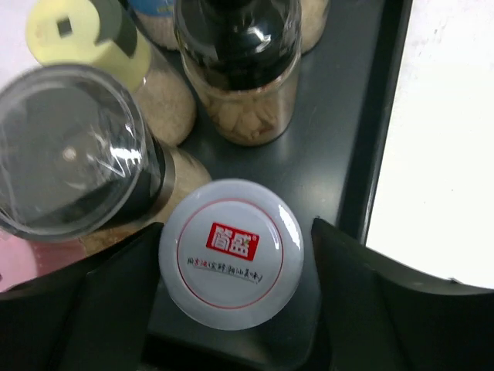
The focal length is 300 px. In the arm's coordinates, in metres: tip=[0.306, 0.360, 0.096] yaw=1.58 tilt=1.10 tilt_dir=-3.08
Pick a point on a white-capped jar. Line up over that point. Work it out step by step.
White-capped jar: at (230, 270)
Going straight down, the gripper lands at: (238, 227)
Error right in the picture: about 0.001 m
Error up in the picture: about -0.020 m
Picture right, in the arm's axes = (cos(yaw), sin(yaw)) = (cos(1.58), sin(1.58)) = (-0.009, 1.000)
Picture up, in the arm's axes = (-sin(yaw), cos(yaw)) = (-1.000, -0.009)
Move = error right * picture right + error up * picture up = 0.001 * (-0.009, 1.000) + (-0.020) * (-1.000, -0.009) = (0.020, 0.001) m
New position = tip + move = (0.306, 0.360) + (0.020, 0.001) = (0.326, 0.361) m
Distance to move = sqrt(0.020^2 + 0.001^2) = 0.02002 m
Lined up already (within 0.02 m)? 0.02002 >= 0.02, so no
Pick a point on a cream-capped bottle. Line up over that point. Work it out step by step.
Cream-capped bottle: at (77, 31)
Going straight down, the gripper lands at: (238, 227)
Error right in the picture: about -0.067 m
Error up in the picture: about 0.086 m
Picture right, in the arm's axes = (cos(yaw), sin(yaw)) = (cos(1.58), sin(1.58)) = (-0.009, 1.000)
Picture up, in the arm's axes = (-sin(yaw), cos(yaw)) = (-1.000, -0.009)
Move = error right * picture right + error up * picture up = -0.067 * (-0.009, 1.000) + 0.086 * (-1.000, -0.009) = (-0.085, -0.068) m
New position = tip + move = (0.306, 0.360) + (-0.085, -0.068) = (0.221, 0.292) m
Distance to move = sqrt((-0.085)^2 + (-0.068)^2) = 0.109 m
Lined up already (within 0.02 m)? 0.109 >= 0.02, so no
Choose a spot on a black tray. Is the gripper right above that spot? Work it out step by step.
Black tray: at (373, 139)
Going straight down, the gripper lands at: (238, 227)
Error right in the picture: about 0.090 m
Error up in the picture: about 0.067 m
Picture right, in the arm's axes = (cos(yaw), sin(yaw)) = (cos(1.58), sin(1.58)) = (-0.009, 1.000)
Picture up, in the arm's axes = (-sin(yaw), cos(yaw)) = (-1.000, -0.009)
Move = error right * picture right + error up * picture up = 0.090 * (-0.009, 1.000) + 0.067 * (-1.000, -0.009) = (-0.068, 0.089) m
New position = tip + move = (0.306, 0.360) + (-0.068, 0.089) = (0.238, 0.449) m
Distance to move = sqrt((-0.068)^2 + 0.089^2) = 0.112 m
Lined up (within 0.02 m)? 0.112 >= 0.02, so no
